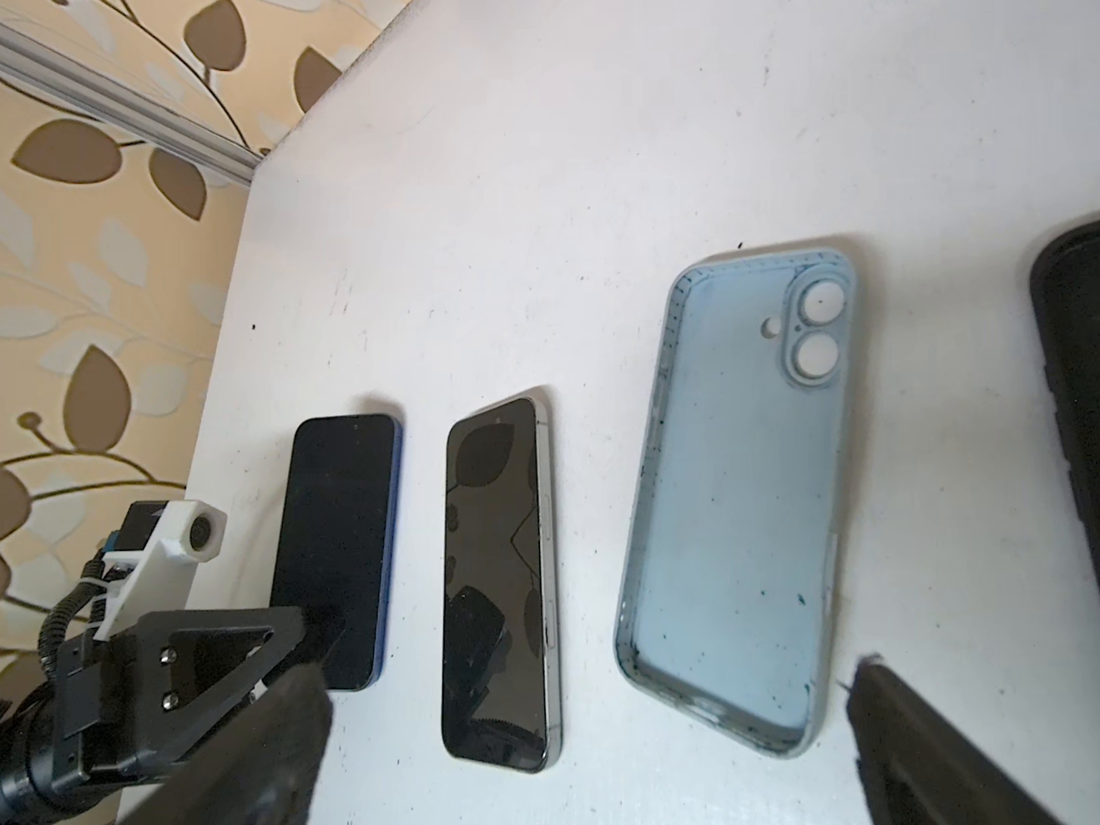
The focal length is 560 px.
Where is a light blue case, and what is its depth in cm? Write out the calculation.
Position in the image: (725, 614)
Opposite edges: (638, 483), (838, 505)
Size in pixels = sqrt((838 - 638)**2 + (505 - 483)**2) = 201 px
Actual size ~ 7.4 cm
Depth = focal length * actual size / size in pixels = 560 * 7.4 / 201 = 20.6 cm
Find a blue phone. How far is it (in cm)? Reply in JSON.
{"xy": [335, 541], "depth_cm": 35.0}
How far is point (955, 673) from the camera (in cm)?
15.0
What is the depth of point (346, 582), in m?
0.34
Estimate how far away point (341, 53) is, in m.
0.61
